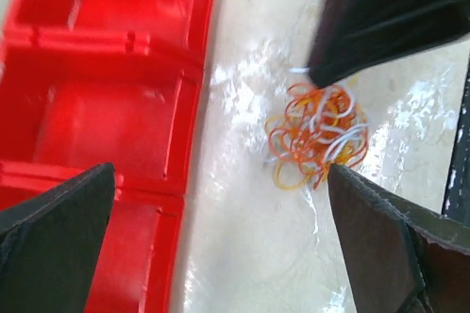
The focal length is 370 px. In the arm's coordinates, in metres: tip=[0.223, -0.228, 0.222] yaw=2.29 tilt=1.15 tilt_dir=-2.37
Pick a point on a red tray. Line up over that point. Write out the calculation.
Red tray: at (127, 300)
Going straight down, the gripper lands at: (253, 203)
Error right in the picture ≈ -0.115 m
Error up in the picture ≈ -0.086 m
Picture right, in the arm's axes = (cos(yaw), sin(yaw)) = (cos(2.29), sin(2.29)) = (-0.659, 0.752)
Picture up, in the arm's axes = (-sin(yaw), cos(yaw)) = (-0.752, -0.659)
Move = error right * picture right + error up * picture up = -0.115 * (-0.659, 0.752) + (-0.086) * (-0.752, -0.659) = (0.140, -0.030) m
Goal = tip + move = (0.223, -0.228) + (0.140, -0.030) = (0.363, -0.258) m
Length of the move = sqrt(0.140^2 + (-0.030)^2) = 0.143 m
Lined up to begin with (within 0.02 m)? 0.143 >= 0.02, so no
